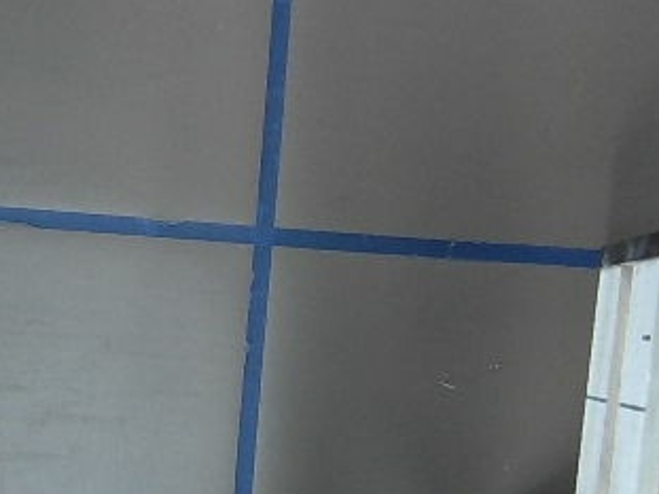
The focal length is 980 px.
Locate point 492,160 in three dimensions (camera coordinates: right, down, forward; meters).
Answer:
(0.085, -0.045, 0.532)

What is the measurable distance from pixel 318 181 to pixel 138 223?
98 mm

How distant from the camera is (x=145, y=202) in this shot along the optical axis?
517 mm

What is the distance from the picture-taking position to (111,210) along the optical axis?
1.693ft

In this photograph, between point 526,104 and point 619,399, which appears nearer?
point 619,399

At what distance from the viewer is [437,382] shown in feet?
1.733

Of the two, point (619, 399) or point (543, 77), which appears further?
point (543, 77)

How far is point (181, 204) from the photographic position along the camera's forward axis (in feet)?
1.703

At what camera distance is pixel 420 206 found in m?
0.529

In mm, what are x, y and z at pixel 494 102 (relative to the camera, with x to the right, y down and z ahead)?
(85, -74, 533)

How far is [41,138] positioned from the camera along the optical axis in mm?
514

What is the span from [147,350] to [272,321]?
2.71 inches

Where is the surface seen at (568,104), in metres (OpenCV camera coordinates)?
(0.124, -0.073, 0.536)

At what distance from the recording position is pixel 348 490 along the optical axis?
524mm

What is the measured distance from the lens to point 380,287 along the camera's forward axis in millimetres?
527

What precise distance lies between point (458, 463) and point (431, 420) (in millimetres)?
28

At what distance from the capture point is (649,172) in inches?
21.22

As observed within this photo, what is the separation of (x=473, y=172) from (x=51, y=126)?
0.223 m

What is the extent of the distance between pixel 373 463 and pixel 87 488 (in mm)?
156

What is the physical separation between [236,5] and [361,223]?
13.1 cm

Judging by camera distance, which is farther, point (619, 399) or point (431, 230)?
point (431, 230)
